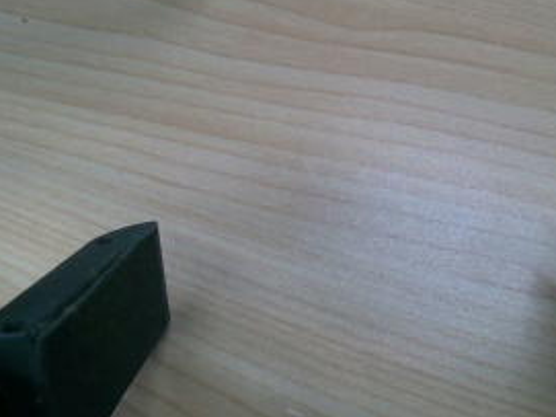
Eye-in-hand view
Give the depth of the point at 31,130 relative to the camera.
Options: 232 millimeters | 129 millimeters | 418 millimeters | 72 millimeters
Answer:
129 millimeters
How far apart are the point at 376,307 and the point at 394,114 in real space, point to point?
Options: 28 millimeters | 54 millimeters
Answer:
54 millimeters
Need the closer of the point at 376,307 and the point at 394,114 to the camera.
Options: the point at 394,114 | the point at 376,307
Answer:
the point at 376,307
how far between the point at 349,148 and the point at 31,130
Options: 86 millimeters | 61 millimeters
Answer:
86 millimeters
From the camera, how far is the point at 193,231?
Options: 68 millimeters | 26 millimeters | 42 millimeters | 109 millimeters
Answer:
109 millimeters
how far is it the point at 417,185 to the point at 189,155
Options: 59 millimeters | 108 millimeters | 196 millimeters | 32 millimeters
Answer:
59 millimeters
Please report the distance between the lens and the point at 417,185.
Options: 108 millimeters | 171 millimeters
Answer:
108 millimeters
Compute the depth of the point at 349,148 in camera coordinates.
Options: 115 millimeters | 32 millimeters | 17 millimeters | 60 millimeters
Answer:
115 millimeters
